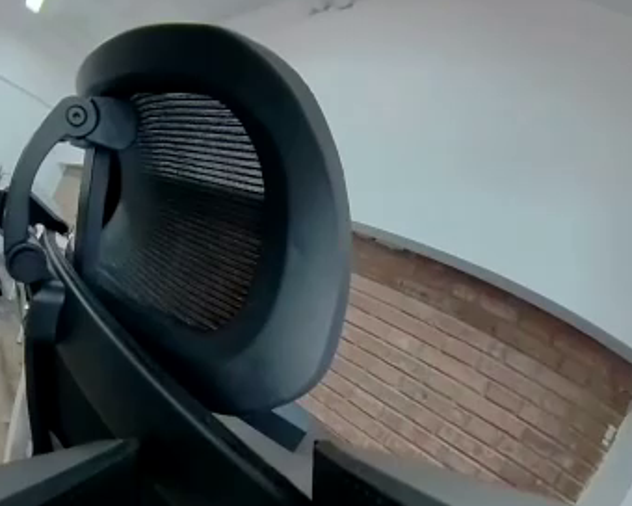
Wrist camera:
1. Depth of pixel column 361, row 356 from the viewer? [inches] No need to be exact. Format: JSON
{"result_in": 36}
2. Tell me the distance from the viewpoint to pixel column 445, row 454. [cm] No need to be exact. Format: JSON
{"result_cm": 71}
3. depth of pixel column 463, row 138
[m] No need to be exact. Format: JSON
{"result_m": 0.93}
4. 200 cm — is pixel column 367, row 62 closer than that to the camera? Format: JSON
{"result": true}
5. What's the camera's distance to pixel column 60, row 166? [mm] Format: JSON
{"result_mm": 2375}
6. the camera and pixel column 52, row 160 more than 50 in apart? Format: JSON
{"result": true}
